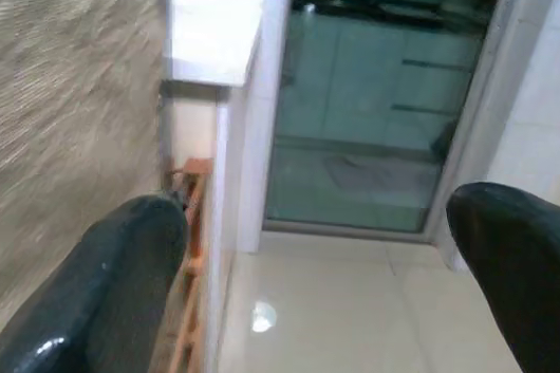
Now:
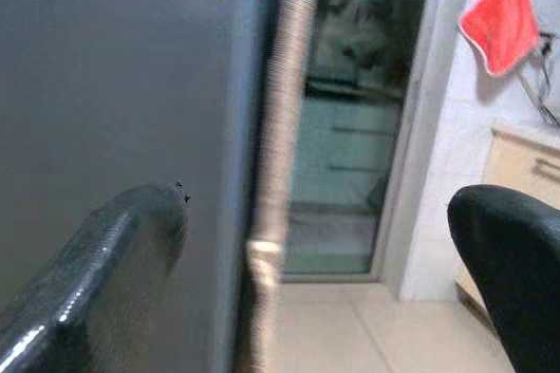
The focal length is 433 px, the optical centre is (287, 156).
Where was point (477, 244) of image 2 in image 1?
on the gripper
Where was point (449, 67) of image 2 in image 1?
out of view
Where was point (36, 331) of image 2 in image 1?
on the gripper
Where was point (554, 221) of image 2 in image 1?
on the gripper
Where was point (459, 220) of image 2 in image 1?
on the gripper
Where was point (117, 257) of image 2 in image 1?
on the gripper
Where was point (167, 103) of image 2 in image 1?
out of view
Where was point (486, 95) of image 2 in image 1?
out of view
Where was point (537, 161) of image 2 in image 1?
out of view
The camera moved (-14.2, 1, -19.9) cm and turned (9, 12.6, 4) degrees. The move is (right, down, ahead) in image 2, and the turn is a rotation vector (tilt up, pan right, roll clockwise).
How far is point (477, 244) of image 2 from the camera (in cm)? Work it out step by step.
Same point in image 1: it moves with the camera, so can't triangulate
Depth by eye ≈ 8.9 cm
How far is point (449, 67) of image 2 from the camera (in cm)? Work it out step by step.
Same point in image 1: out of view, so can't triangulate
Depth by eye ≈ 127.6 cm
